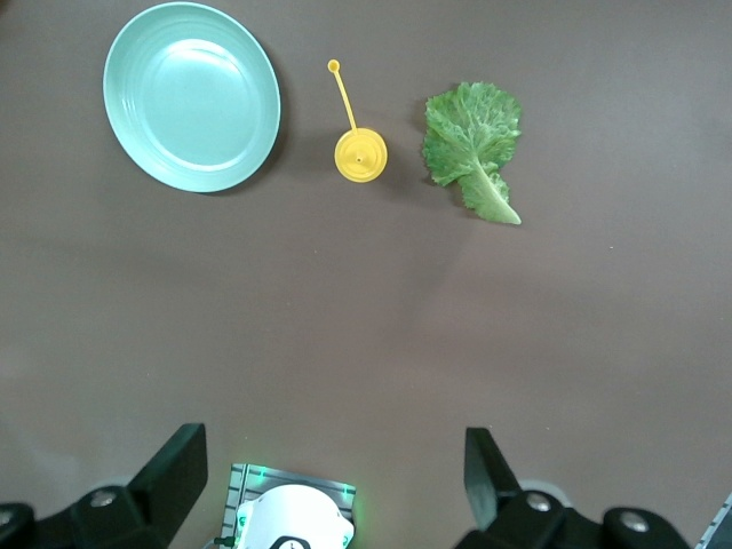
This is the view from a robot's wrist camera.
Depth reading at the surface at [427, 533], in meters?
0.719 metres
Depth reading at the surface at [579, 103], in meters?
0.510 metres
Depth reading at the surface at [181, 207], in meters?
0.556 metres
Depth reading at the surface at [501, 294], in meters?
0.586 metres
